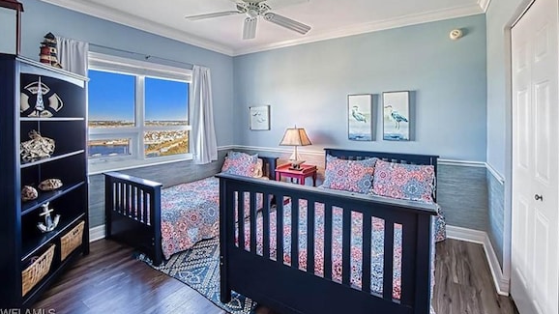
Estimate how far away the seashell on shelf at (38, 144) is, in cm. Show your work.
Opposite edges: (20, 146), (55, 146)
Real span ≈ 30.5 cm
Apparent span = 55 − 20 = 35 px
Focal length ≈ 270 px
Depth = focal length × real span ÷ apparent span = 270 × 30.5 ÷ 35 = 235.3 cm
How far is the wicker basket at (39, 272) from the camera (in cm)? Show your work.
Opposite edges: (54, 244), (22, 296)
Real span ≈ 45.8 cm
Apparent span = √((54 − 22)² + (296 − 244)²) = 61 px
Depth = focal length × real span ÷ apparent span = 270 × 45.8 ÷ 61 = 202.7 cm
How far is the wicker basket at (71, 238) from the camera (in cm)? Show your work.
Opposite edges: (84, 221), (60, 260)
Real span ≈ 43.2 cm
Apparent span = √((84 − 60)² + (260 − 221)²) = 46 px
Depth = focal length × real span ÷ apparent span = 270 × 43.2 ÷ 46 = 253.6 cm
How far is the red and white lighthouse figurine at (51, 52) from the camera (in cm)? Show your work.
Opposite edges: (48, 32), (55, 67)
Real span ≈ 32.4 cm
Apparent span = √((55 − 48)² + (67 − 32)²) = 36 px
Depth = focal length × real span ÷ apparent span = 270 × 32.4 ÷ 36 = 243.0 cm
